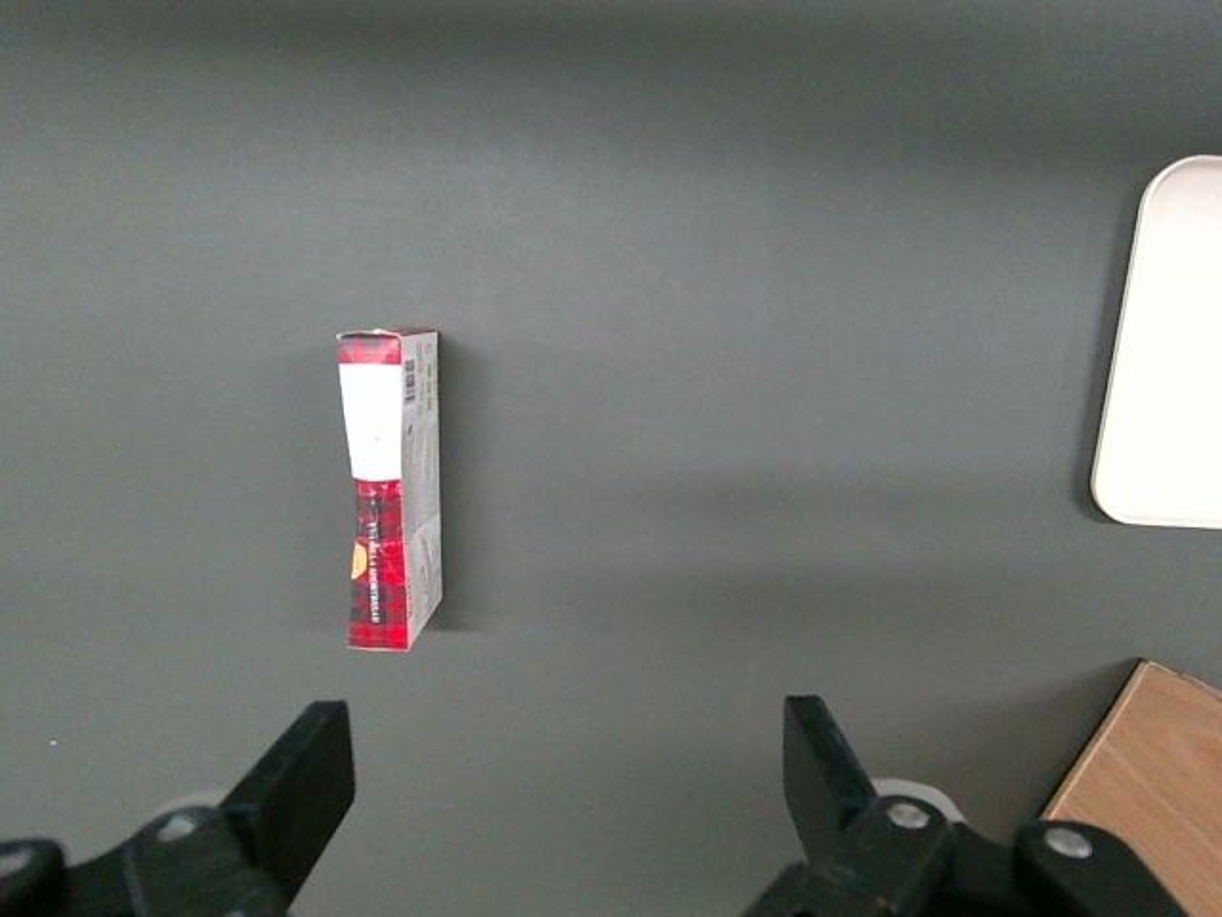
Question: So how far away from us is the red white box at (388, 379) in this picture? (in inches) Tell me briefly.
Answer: Somewhere near 17.1 inches.

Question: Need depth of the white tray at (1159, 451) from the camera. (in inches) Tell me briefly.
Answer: I'd estimate 21.3 inches.

